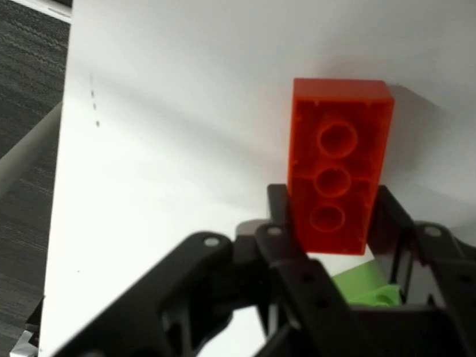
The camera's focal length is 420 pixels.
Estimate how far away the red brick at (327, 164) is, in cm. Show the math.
True span ≈ 3.2 cm
Endpoints: (287, 162), (381, 169)
Span in the image = √((381 − 287)² + (169 − 162)²) = 94 px
Depth = focal length × true span ÷ span in the image = 420 × 3.2 ÷ 94 = 14.3 cm
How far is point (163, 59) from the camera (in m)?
0.173
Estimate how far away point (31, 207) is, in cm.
129.5
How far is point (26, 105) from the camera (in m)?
1.075
